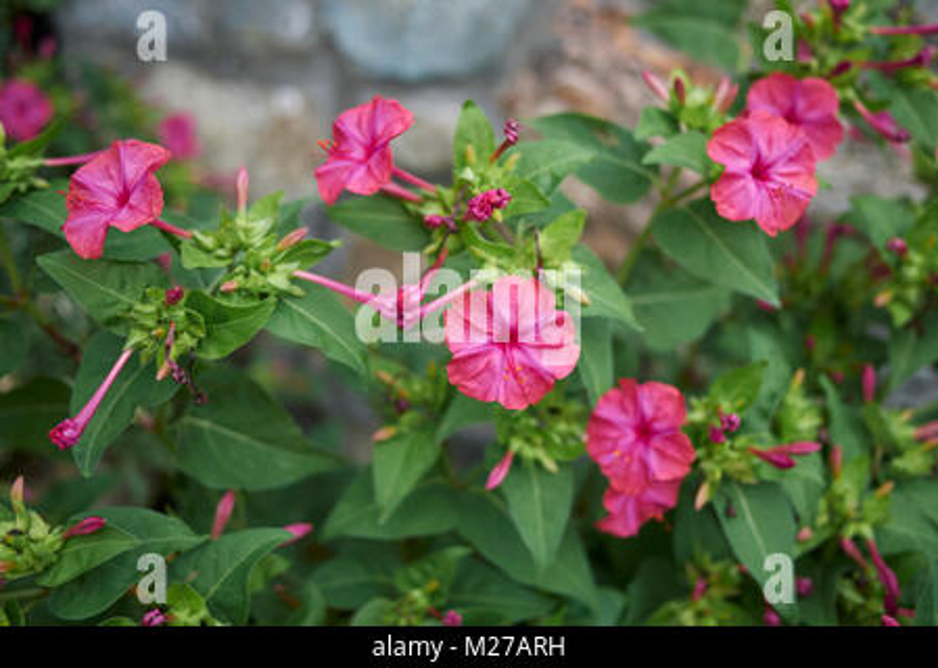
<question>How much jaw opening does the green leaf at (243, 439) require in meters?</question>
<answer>0.028 m</answer>
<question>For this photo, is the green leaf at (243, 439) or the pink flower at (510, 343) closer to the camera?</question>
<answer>the pink flower</answer>
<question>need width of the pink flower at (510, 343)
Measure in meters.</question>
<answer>0.030 m</answer>
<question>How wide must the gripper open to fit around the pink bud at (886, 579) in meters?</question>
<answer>0.004 m</answer>
